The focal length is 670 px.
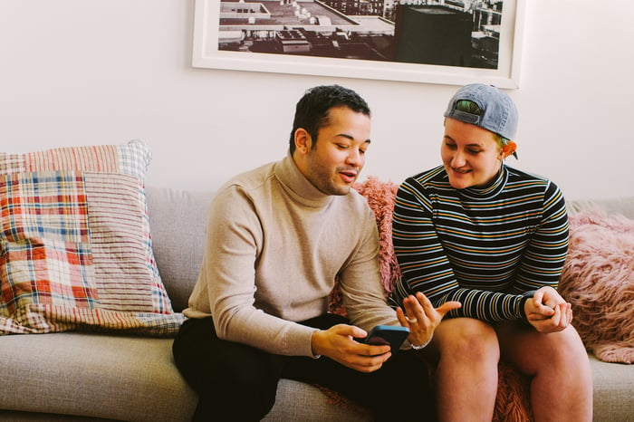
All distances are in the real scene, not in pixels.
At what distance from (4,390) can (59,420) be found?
0.14m

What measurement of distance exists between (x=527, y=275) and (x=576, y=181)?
3.28 ft

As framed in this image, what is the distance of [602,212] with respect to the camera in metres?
2.09

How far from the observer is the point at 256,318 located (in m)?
1.45

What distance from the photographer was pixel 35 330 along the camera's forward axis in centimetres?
170

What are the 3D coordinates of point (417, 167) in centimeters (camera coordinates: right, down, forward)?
(36, -16, 243)

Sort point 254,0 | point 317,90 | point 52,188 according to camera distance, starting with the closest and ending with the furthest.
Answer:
point 317,90 < point 52,188 < point 254,0

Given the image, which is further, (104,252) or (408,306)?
(104,252)

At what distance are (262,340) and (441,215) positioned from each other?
536mm

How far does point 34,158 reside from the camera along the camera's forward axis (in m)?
1.94

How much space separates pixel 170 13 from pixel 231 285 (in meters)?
1.22

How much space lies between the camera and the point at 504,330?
1.62m

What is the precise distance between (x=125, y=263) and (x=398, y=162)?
3.43 ft

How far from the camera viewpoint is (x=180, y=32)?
231 centimetres

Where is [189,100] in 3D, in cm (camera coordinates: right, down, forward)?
(-44, -39, 234)

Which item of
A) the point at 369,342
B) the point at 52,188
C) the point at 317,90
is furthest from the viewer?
the point at 52,188

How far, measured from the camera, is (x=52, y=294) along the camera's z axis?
1777 mm

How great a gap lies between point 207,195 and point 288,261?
0.65 meters

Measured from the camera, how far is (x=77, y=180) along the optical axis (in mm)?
1930

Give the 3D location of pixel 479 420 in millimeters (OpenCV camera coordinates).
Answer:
(347, 447, 1436)

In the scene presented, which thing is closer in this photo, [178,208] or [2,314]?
[2,314]

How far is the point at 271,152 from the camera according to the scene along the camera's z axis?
238 centimetres

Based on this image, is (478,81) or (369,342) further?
(478,81)
